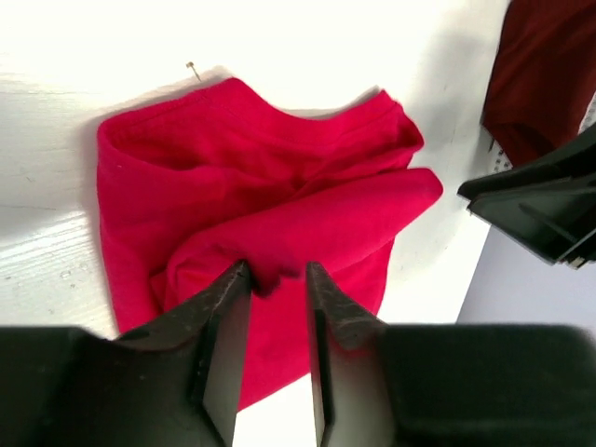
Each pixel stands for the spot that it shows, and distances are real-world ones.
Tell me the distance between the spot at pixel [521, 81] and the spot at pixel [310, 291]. About 41.7 centimeters
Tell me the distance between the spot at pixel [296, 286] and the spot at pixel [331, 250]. About 4.4 centimeters
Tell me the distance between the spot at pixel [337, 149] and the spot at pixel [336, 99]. About 3.3 centimeters
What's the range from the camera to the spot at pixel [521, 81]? About 39.7 centimeters
